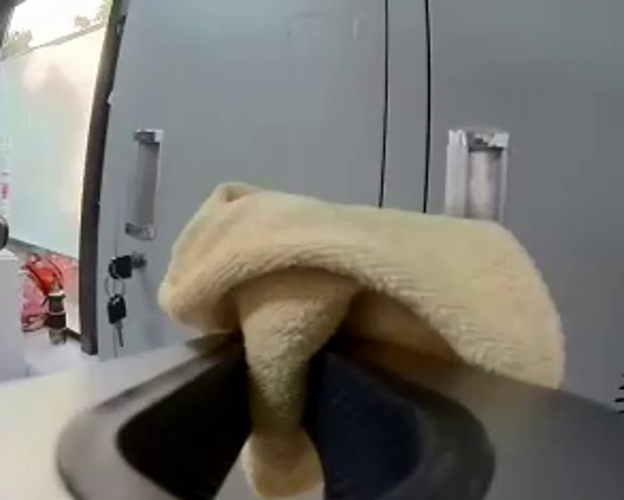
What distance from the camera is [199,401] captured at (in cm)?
8.3

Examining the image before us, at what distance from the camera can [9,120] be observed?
4.854ft

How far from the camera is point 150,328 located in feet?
0.996

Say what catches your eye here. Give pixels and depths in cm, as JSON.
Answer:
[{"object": "cloth", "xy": [373, 273], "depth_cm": 8.3}]

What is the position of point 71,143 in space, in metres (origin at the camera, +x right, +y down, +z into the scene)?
(-1.208, -0.478, 1.299)

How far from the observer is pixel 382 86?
21.2 centimetres

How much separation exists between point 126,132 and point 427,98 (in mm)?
285

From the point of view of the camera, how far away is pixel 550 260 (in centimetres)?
20.1

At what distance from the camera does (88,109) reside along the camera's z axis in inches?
48.64

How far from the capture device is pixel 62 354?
1.275m

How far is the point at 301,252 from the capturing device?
85 millimetres

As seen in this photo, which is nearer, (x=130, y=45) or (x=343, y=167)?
(x=343, y=167)

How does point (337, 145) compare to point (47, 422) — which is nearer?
point (47, 422)

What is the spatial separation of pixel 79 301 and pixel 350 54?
1.552 meters

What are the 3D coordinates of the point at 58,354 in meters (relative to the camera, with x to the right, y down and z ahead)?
(-1.142, 0.545, 1.266)

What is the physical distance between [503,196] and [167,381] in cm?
21.8

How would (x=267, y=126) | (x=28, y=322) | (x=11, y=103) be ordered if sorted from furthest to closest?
(x=11, y=103) → (x=28, y=322) → (x=267, y=126)

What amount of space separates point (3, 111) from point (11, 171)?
48.62 inches
